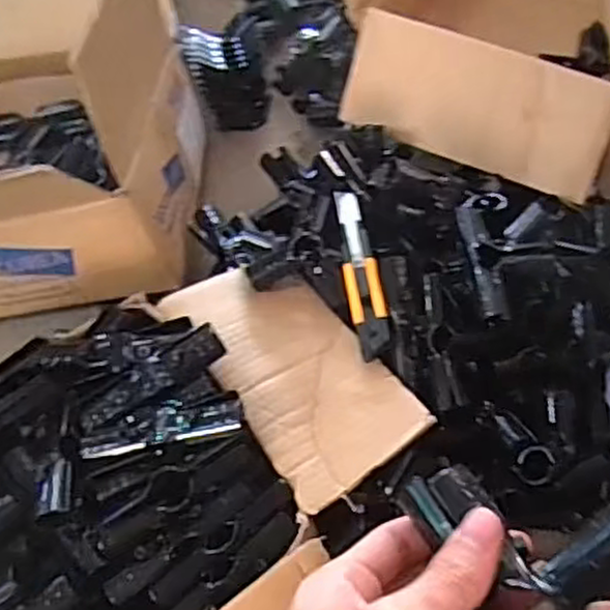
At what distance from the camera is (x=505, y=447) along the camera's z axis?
678 millimetres

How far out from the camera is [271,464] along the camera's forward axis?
65.0 cm

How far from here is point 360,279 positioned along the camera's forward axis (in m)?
0.737

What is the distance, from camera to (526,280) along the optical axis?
712 mm

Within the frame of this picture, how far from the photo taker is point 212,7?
1227 millimetres

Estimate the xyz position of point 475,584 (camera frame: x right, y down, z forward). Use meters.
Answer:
(0.061, 0.100, 0.257)

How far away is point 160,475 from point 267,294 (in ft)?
0.694

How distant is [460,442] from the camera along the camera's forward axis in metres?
0.679

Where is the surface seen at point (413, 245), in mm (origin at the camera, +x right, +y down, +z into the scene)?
(118, -61, 796)

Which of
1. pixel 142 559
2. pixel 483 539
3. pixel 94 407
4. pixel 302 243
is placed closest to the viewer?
pixel 483 539

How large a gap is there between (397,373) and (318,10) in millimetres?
587

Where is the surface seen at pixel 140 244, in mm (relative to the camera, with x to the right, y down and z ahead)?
(-160, -58, 818)

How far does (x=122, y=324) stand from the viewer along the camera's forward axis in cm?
75.3

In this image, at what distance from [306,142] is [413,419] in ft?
1.691

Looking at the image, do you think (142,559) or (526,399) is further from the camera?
(526,399)

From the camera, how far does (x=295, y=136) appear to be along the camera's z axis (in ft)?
3.464

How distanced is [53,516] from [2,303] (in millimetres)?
357

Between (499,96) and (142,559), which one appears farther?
(499,96)

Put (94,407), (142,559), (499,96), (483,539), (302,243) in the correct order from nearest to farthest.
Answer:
(483,539), (142,559), (94,407), (302,243), (499,96)

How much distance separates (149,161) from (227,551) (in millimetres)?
420

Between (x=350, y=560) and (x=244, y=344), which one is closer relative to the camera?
(x=350, y=560)

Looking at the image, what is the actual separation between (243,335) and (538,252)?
0.965 feet

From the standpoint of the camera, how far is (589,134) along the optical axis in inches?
32.00
